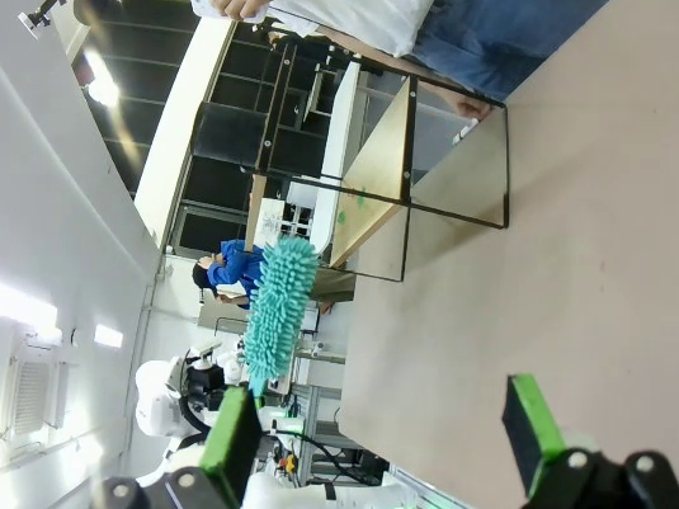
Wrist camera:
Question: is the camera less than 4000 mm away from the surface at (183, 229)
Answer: no

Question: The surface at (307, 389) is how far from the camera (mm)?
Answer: 2560 mm

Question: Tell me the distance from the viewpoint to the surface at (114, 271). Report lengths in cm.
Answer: 410.3 cm

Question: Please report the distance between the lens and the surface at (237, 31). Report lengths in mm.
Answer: 5385 mm

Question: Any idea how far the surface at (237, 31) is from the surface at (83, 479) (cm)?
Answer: 546.4 cm

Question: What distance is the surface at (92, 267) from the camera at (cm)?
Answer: 350.7 cm

